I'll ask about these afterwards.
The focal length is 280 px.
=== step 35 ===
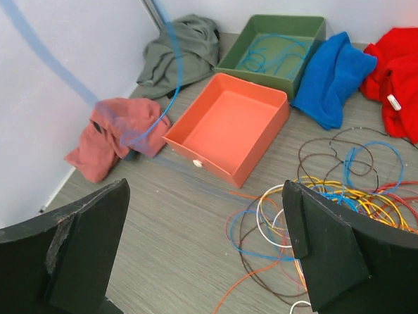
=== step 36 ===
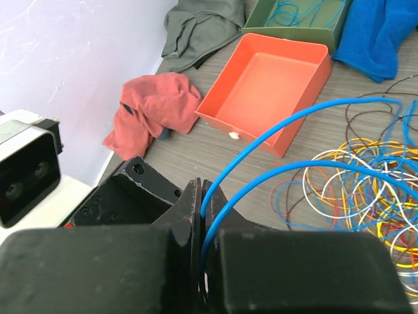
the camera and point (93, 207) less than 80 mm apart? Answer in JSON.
{"result": false}
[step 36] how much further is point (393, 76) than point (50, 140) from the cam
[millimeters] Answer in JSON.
{"result_mm": 276}
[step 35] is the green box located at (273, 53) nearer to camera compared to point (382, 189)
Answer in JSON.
{"result": false}
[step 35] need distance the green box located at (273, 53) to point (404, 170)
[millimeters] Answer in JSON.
{"result_mm": 391}
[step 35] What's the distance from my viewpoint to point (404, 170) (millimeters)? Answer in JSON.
{"result_mm": 437}
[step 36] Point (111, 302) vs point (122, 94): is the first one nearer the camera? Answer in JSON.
{"result": true}
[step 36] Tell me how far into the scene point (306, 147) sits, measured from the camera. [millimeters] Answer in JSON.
{"result_mm": 471}
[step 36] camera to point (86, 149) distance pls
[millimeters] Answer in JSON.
{"result_mm": 739}
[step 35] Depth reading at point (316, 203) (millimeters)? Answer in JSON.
{"result_mm": 108}
